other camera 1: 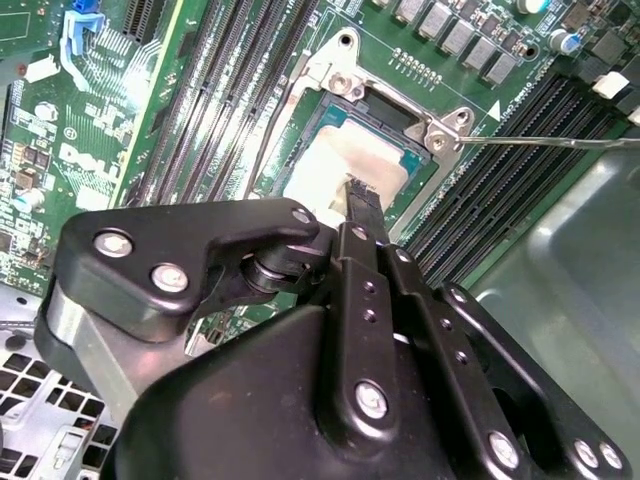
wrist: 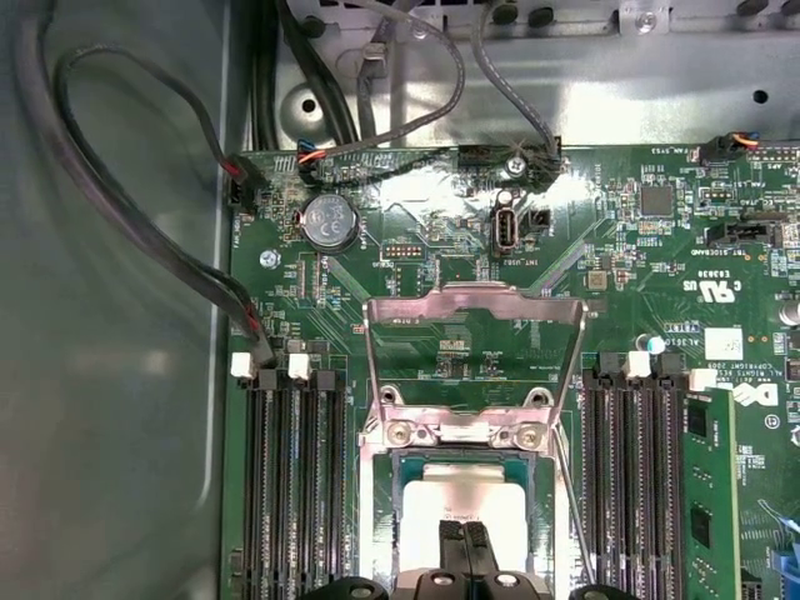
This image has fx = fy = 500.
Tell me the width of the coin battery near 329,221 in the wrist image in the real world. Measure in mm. 21 mm
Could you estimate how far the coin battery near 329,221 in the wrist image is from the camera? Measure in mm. 182 mm
